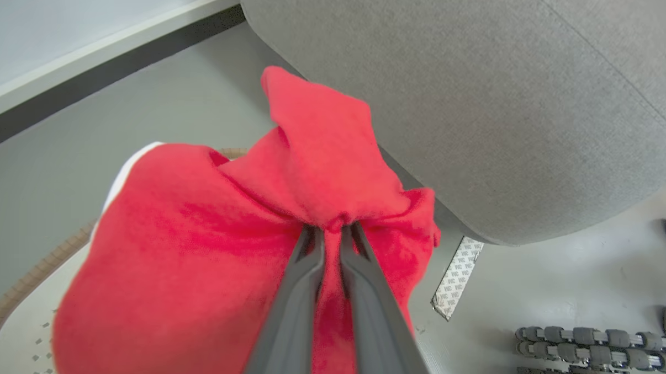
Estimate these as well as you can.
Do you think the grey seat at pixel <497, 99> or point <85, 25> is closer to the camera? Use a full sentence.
Looking at the grey seat at pixel <497, 99> and point <85, 25>, what sits nearer the lens is the grey seat at pixel <497, 99>.

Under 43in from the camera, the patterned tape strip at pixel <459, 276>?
Yep.

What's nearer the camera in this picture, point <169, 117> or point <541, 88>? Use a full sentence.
Of point <169, 117> and point <541, 88>, the one in front from the camera's view is point <541, 88>.

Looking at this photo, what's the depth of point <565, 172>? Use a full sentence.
Looking through the camera, point <565, 172> is about 10.4in away.

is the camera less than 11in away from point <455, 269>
Nope.

